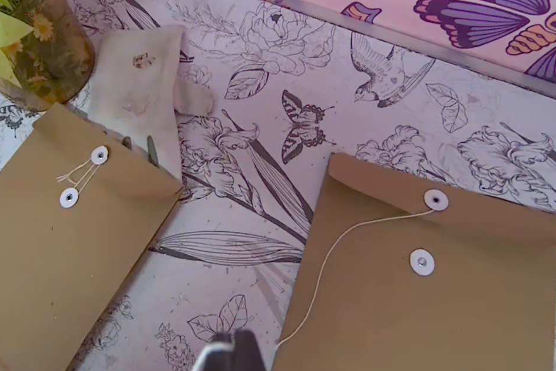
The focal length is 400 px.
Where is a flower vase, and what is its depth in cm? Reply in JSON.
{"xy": [50, 56], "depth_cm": 51.9}
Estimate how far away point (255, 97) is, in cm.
53.1
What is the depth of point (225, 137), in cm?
51.4
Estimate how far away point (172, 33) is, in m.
0.586
